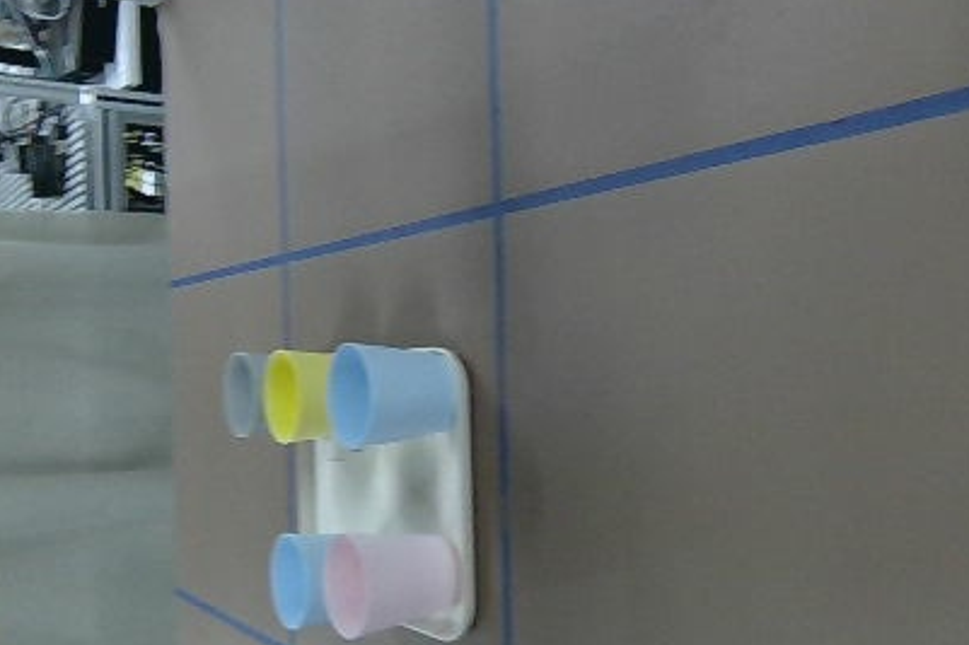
The pink cup at [387, 583]: how long?
=> 10.0 cm, roughly.
In this image, is the pink cup at [387, 583] narrower than 3.4 cm?
=> No
Checking: how far is the pink cup at [387, 583] from my camera right now?
=> Estimated at 79.0 cm.
